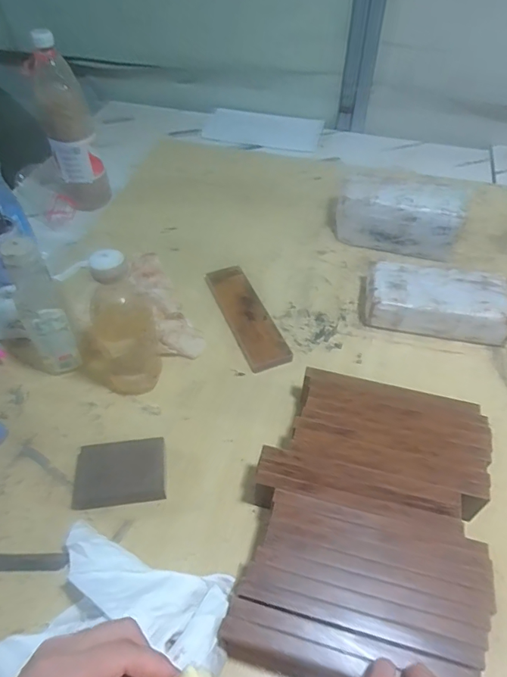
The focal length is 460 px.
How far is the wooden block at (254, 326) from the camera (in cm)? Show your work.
Edges: (223, 268), (274, 367)
Physical size ≈ 17.8 cm
Size in the image = √((274 - 223)² + (367 - 268)²) = 111 px
Distance = focal length × physical size / size in the image = 460 × 17.8 / 111 = 73.8 cm
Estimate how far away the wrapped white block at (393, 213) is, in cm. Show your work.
Edges: (335, 201), (463, 222)
Physical size ≈ 23.0 cm
Size in the image = √((463 - 335)² + (222 - 201)²) = 130 px
Distance = focal length × physical size / size in the image = 460 × 23.0 / 130 = 81.4 cm
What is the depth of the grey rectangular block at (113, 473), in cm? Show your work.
Edges: (73, 480), (165, 469)
Physical size ≈ 11.0 cm
Size in the image = √((165 - 73)² + (480 - 469)²) = 93 px
Distance = focal length × physical size / size in the image = 460 × 11.0 / 93 = 54.4 cm
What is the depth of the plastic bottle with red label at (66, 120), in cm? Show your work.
Edges: (32, 29), (99, 208)
Physical size ≈ 34.6 cm
Size in the image = √((99 - 32)² + (208 - 29)²) = 191 px
Distance = focal length × physical size / size in the image = 460 × 34.6 / 191 = 83.3 cm
